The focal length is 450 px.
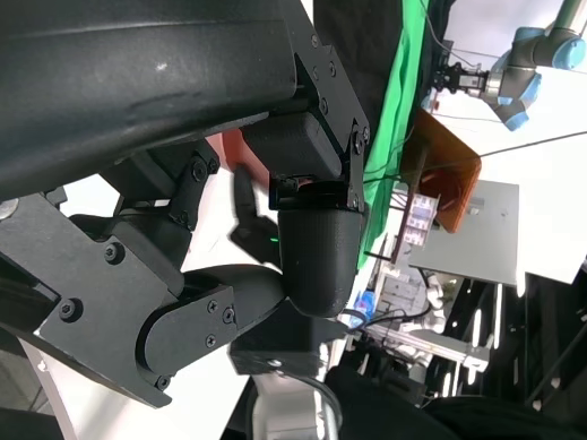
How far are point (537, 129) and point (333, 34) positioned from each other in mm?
1379

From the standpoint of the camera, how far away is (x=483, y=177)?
2087 mm

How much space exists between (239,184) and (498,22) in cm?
194.5

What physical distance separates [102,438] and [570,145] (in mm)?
2075

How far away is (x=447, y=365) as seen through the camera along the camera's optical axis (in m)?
4.168

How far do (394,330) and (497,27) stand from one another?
1.811 metres

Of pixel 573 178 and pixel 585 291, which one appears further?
pixel 585 291

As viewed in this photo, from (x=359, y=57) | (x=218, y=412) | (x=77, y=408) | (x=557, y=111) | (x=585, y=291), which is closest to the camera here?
(x=77, y=408)

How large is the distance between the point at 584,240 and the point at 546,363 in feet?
9.108

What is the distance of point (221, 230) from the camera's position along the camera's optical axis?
1.682ft

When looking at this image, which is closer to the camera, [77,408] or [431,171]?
[77,408]

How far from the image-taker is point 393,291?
3.770m

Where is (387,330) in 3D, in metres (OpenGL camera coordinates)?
(0.595, -0.702, -2.831)

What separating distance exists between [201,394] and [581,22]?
1222 mm

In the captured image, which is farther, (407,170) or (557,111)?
(557,111)

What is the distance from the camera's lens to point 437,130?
1267 mm

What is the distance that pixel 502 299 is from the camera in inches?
197.19

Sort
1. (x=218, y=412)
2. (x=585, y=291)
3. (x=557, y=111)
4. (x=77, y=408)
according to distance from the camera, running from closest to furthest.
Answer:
(x=77, y=408), (x=218, y=412), (x=557, y=111), (x=585, y=291)

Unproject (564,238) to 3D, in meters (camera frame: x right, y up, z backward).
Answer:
(1.319, -0.088, -2.132)

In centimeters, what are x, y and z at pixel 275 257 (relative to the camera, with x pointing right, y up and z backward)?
(-1.3, -2.8, -33.8)

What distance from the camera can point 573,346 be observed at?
3.948m

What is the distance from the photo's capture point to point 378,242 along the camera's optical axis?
1435 millimetres

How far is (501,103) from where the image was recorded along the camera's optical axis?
54.09 inches
